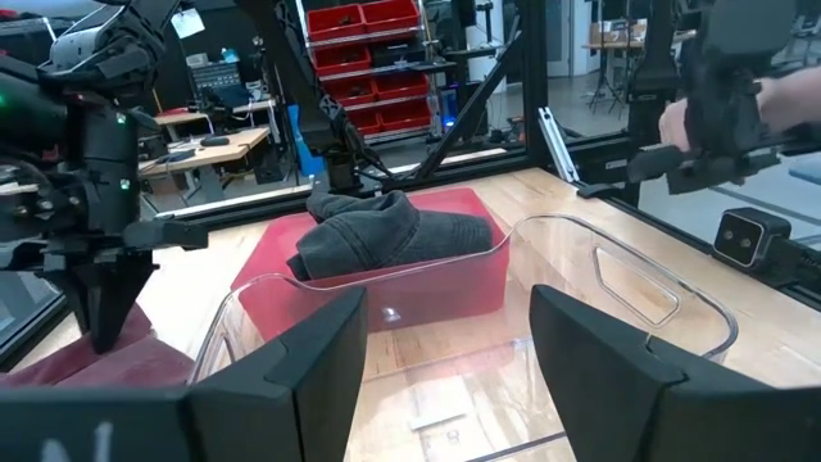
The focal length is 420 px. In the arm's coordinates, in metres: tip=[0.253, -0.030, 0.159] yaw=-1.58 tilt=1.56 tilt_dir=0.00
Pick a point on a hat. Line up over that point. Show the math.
Hat: at (77, 366)
Where the gripper would land: below the image
Offset right in the image ~ -0.310 m
Offset up in the image ~ 0.181 m
Image right, in the arm's axes = (cos(yaw), sin(yaw)) = (cos(-1.58), sin(-1.58)) = (-0.009, -1.000)
Image up, in the arm's axes = (-sin(yaw), cos(yaw)) = (1.000, -0.009)
Move = offset right * image right + offset up * image up = -0.310 * (-0.009, -1.000) + 0.181 * (1.000, -0.009) = (0.184, 0.308) m
Target = tip + move = (0.253, -0.030) + (0.184, 0.308) = (0.437, 0.278) m
Distance to move = sqrt(0.184**2 + 0.308**2) = 0.359 m
Lined up before the move (within 0.02 m)? 0.359 >= 0.02, so no
